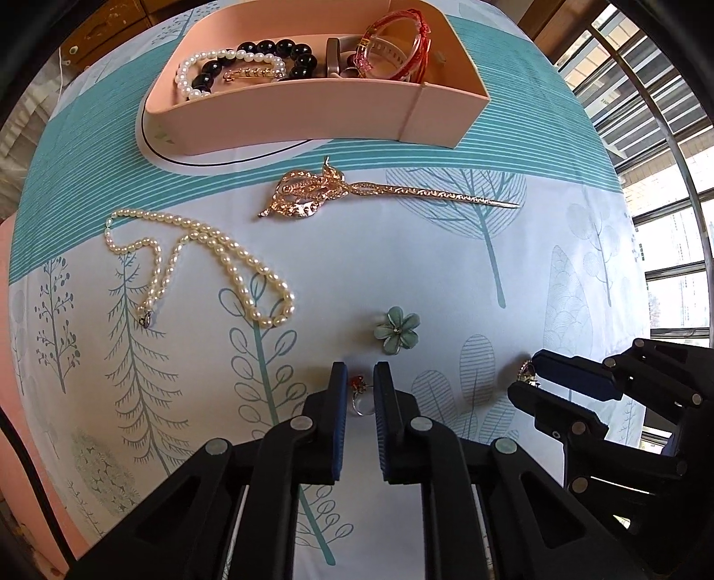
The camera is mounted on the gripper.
1. What's the 3D distance the pink divided box at column 313, row 116 to the red stone at column 360, row 395?
[a] 143 millimetres
[b] 200 millimetres
a
2. What's the depth to the gold leaf hairpin at column 313, row 196?
[a] 126 millimetres
[b] 77 millimetres
a
3. What's the camera's distance to the gold ornament at column 527, row 373?
[a] 206 millimetres
[b] 130 millimetres
[c] 325 millimetres
[d] 82 millimetres
b
4. Give me the range from the camera to the red stone at column 360, row 395.
[a] 38 millimetres
[b] 70 millimetres
[c] 130 millimetres
[d] 240 millimetres
c
5. Let me know the depth of the spot at pixel column 555, row 250.
[a] 637 millimetres
[b] 305 millimetres
[c] 146 millimetres
c
6. Estimate, in the real 3D scene, the distance from the gold ornament at column 527, row 373 to the spot at pixel column 170, row 220.
[a] 457 millimetres
[b] 958 millimetres
[c] 218 millimetres
c
7. Depth of the spot at pixel column 339, row 489 from the viewer?
[a] 358 millimetres
[b] 212 millimetres
[c] 126 millimetres
[d] 604 millimetres
c
8. Where along the depth axis is the spot at pixel column 495, row 281, counting from the camera?
[a] 74 millimetres
[b] 140 millimetres
b
